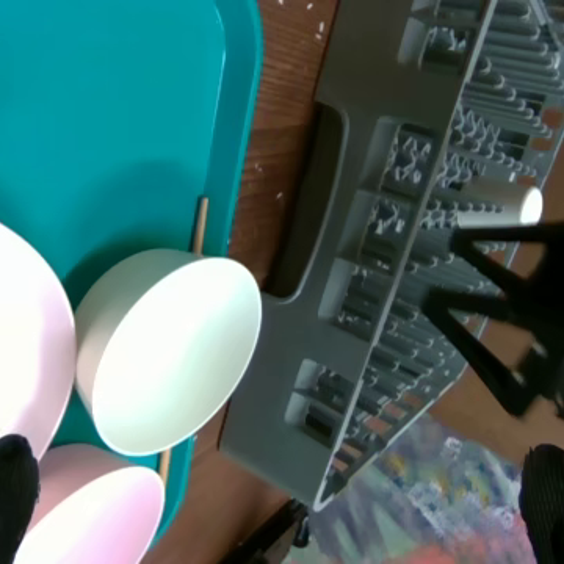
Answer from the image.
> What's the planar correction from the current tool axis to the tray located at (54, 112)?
Left 3.8 in, up 1.7 in.
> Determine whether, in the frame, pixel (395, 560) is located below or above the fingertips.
Below.
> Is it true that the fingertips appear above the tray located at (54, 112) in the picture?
No.
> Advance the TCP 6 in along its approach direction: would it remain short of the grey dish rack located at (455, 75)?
Yes.
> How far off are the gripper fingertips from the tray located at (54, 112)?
7.4 in.
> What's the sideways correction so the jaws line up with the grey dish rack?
Right 4.3 in.
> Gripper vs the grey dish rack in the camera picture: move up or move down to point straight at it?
Up.
